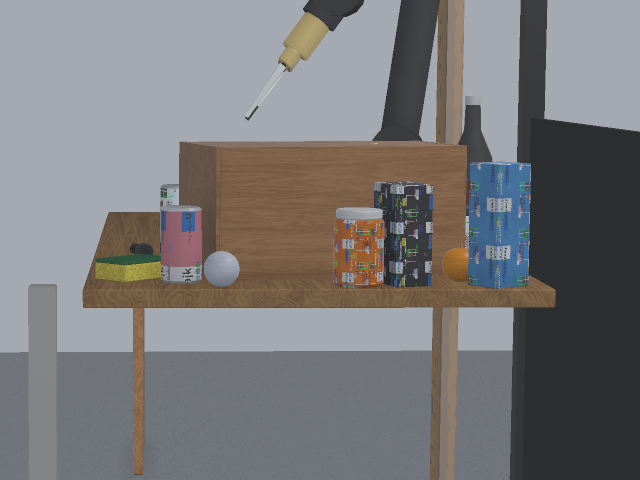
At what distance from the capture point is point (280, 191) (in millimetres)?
2828

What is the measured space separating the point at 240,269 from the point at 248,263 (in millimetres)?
17

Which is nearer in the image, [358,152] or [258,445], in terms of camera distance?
[358,152]

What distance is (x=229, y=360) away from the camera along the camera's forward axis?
7284 millimetres

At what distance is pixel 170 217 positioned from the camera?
9.091 feet

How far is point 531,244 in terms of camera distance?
4.21 metres

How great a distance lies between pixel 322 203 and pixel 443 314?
2.06 meters

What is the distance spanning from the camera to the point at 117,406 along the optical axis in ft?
20.57

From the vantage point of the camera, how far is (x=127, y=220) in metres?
3.92

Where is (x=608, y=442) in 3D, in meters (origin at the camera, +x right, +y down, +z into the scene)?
(0.585, 0.410, 3.493)

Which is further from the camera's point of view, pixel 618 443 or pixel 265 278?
pixel 618 443

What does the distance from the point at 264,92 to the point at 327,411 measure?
3.02m

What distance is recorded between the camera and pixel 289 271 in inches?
112.12

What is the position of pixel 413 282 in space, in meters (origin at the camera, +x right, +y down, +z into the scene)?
(0.150, 0.068, 2.775)

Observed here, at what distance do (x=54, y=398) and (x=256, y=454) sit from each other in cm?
89.9

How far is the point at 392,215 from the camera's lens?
9.080ft

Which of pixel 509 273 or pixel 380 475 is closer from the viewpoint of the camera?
pixel 509 273
